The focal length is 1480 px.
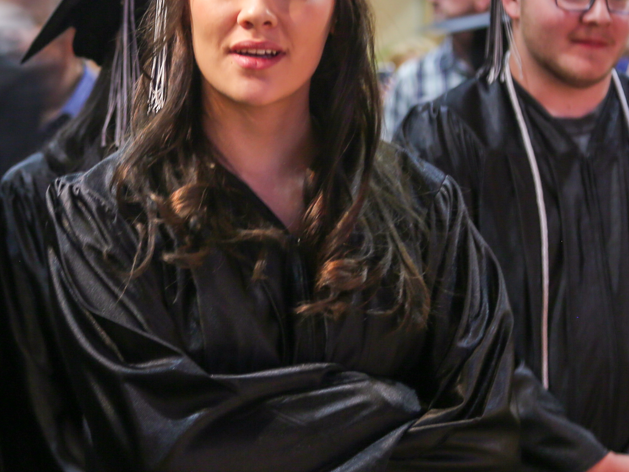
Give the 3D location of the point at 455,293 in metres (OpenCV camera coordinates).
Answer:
(0.18, 0.08, 2.00)

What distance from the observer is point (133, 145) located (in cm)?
195

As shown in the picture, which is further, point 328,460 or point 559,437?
point 559,437

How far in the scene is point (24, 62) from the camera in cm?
339

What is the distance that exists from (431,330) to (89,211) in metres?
0.47

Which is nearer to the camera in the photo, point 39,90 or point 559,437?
point 559,437

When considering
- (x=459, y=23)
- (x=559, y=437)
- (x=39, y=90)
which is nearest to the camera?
(x=559, y=437)

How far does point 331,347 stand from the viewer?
1865 mm

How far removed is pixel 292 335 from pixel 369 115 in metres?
0.34

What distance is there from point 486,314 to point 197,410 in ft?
1.45

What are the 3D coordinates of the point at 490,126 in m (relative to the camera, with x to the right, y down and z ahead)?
(0.35, -0.22, 3.08)

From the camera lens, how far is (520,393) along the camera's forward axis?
2.71 meters

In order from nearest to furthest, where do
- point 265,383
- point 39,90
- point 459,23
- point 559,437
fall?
point 265,383 → point 559,437 → point 39,90 → point 459,23

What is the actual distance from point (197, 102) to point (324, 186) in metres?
0.21

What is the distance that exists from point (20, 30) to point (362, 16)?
1.73 meters

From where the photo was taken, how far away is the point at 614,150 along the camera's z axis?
3106 mm

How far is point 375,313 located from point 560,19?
1366 mm

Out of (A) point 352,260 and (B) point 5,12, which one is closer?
(A) point 352,260

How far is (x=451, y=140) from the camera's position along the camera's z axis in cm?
305

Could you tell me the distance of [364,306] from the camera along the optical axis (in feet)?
6.18

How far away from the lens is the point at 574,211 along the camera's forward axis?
3.05m

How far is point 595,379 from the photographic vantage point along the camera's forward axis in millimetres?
2958

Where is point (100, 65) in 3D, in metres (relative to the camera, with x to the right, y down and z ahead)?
(-0.49, -0.39, 3.34)
